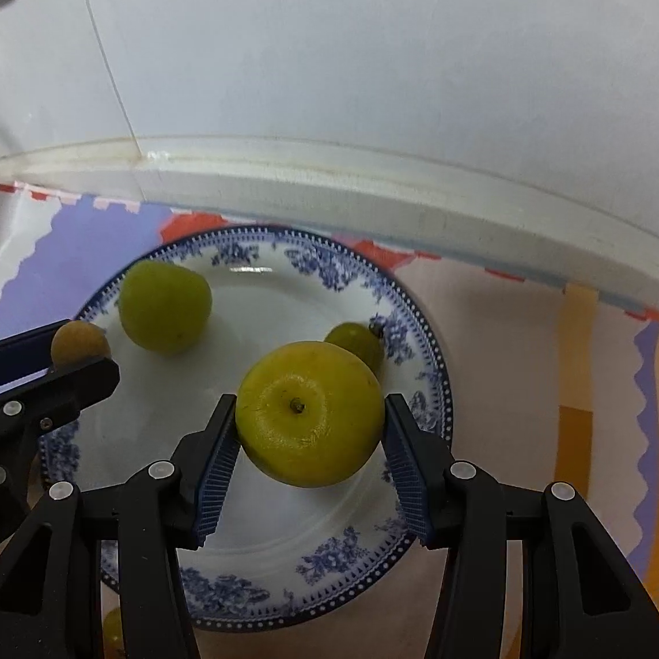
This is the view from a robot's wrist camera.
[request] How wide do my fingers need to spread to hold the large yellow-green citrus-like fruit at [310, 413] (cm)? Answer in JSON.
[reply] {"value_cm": 4.3}
